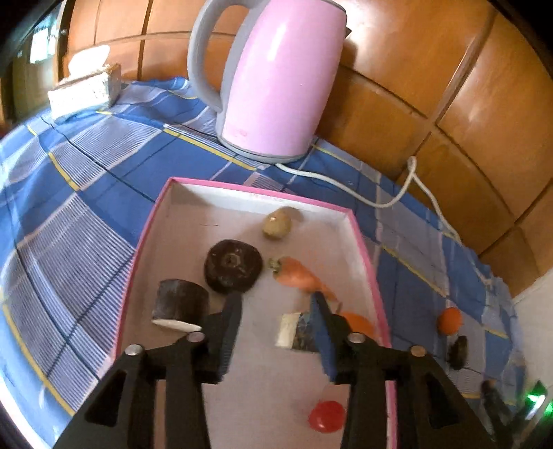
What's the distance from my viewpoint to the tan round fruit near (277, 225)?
188 mm.
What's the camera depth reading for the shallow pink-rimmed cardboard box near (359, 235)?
202 mm.
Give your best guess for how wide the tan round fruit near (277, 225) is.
28 mm.
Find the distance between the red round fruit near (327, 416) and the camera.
100 mm.
